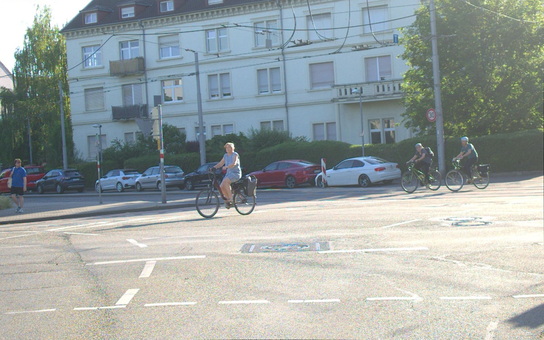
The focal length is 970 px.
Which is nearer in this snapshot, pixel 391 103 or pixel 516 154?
pixel 516 154

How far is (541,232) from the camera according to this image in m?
15.2

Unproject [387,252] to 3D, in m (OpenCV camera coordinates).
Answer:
(1.60, 1.16, 13.23)

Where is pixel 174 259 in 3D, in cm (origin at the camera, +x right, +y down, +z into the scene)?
(-130, 125, 1317)

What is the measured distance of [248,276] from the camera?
11.2m

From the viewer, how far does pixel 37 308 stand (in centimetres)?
974

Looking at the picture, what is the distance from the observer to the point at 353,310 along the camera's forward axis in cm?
896

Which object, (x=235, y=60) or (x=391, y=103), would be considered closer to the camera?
(x=391, y=103)

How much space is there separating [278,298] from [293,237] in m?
6.08

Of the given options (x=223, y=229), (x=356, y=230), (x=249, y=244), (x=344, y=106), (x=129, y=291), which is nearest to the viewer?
(x=129, y=291)

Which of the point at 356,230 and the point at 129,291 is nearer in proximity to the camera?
the point at 129,291

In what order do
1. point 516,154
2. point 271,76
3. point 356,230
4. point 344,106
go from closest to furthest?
point 356,230
point 516,154
point 344,106
point 271,76

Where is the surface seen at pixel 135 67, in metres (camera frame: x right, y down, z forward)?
(-10.84, -7.91, 77.94)

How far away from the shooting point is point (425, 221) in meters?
17.6

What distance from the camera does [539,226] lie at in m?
16.3

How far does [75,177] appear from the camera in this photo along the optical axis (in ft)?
215

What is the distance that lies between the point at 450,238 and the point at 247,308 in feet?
20.8

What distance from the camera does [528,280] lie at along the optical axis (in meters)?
10.5

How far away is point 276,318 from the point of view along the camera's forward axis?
8.69 metres

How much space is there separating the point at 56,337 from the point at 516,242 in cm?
792

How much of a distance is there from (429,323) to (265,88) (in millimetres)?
65193

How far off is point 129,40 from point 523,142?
43.5m

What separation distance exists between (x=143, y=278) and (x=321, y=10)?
60.4m
